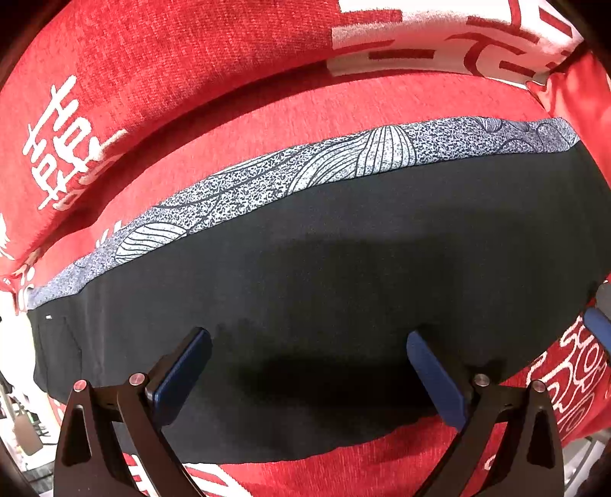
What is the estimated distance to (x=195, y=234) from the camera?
140 millimetres

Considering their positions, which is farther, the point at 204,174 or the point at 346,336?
the point at 204,174

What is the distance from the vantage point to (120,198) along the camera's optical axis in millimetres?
202

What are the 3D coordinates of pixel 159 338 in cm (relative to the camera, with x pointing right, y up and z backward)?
(-10.3, -5.4, -13.4)

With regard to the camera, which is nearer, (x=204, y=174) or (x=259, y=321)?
(x=259, y=321)

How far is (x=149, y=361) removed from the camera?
130 millimetres

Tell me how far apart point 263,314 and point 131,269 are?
116mm

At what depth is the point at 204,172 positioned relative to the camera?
6.66 inches

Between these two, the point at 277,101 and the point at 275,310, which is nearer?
the point at 275,310

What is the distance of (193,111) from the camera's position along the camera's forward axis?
17.4cm

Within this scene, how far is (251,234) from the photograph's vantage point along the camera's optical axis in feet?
0.443

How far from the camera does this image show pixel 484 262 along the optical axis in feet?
0.370

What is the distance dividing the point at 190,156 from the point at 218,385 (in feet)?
0.608

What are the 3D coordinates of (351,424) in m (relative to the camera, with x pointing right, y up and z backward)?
(0.025, -0.095, -0.111)

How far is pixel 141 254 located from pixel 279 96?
17.4cm

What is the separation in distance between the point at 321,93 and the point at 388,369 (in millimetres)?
209

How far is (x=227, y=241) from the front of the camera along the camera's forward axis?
136mm

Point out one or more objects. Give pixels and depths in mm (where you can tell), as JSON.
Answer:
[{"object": "red sofa seat", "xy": [306, 111], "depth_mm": 162}, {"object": "pants", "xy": [344, 245], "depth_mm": 127}, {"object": "red backrest cushion", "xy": [115, 88]}, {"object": "grey-and-white leaf-print band", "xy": [267, 184]}]
